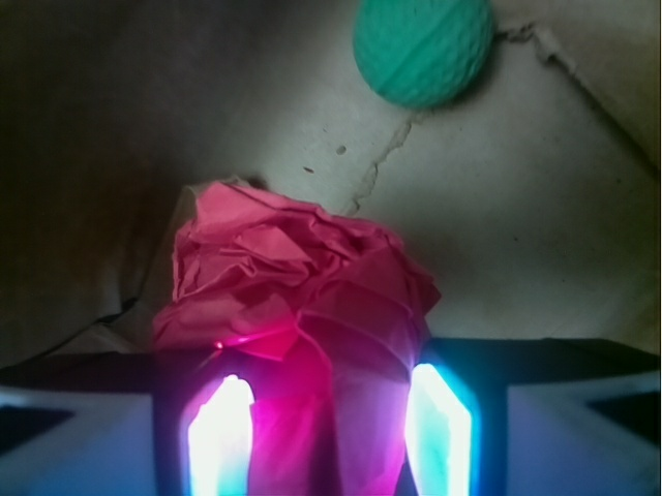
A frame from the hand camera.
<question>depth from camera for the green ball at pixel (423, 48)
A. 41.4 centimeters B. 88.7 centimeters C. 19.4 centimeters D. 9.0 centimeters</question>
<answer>D. 9.0 centimeters</answer>
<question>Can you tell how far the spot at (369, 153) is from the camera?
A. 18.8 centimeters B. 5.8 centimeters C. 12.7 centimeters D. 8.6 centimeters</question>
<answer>C. 12.7 centimeters</answer>
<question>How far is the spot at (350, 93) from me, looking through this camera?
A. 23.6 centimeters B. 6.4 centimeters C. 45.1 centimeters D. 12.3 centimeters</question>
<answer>D. 12.3 centimeters</answer>
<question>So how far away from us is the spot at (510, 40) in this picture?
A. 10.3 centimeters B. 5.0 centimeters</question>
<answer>A. 10.3 centimeters</answer>
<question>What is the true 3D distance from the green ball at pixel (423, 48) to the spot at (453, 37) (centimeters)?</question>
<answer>0.8 centimeters.</answer>
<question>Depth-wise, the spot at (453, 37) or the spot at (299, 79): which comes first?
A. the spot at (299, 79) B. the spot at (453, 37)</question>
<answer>B. the spot at (453, 37)</answer>
